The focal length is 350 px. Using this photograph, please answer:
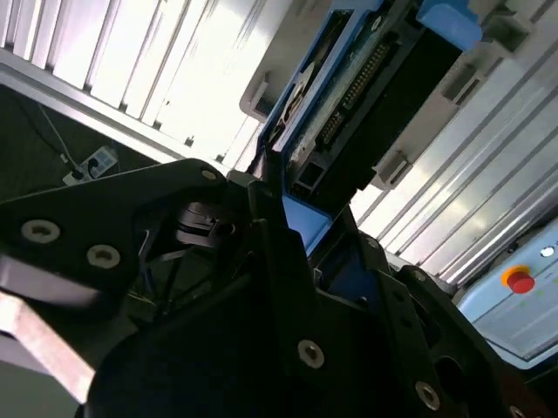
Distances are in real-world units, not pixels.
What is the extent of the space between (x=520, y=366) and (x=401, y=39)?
669mm

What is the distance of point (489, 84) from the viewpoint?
37.2 cm

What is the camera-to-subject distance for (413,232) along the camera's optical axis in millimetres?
471

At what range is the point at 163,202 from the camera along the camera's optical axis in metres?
0.090

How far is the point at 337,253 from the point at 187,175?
0.062 m

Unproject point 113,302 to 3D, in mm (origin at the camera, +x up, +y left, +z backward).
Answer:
(-17, 30, -63)

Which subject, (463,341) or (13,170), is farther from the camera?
(13,170)

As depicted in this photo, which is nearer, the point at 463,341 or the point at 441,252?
the point at 463,341

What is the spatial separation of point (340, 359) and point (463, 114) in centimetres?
39.7

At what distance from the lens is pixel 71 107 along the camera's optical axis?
378mm

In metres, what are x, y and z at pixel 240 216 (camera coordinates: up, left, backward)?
(-0.003, 0.012, -0.110)

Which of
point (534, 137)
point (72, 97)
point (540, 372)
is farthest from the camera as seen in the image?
point (540, 372)

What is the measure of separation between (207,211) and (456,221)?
44.4 cm

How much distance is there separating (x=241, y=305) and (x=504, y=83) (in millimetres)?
421

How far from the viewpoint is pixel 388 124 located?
0.377 ft

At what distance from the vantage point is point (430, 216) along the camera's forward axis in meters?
0.458

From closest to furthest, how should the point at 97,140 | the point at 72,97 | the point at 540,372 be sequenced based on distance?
the point at 72,97 < the point at 97,140 < the point at 540,372

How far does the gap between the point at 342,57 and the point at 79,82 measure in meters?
0.340

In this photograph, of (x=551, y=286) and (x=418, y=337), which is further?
(x=551, y=286)

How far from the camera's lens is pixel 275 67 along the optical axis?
0.355m

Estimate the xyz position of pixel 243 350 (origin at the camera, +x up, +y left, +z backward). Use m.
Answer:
(-0.028, 0.007, -0.067)

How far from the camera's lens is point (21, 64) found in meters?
0.356

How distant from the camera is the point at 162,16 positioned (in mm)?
338
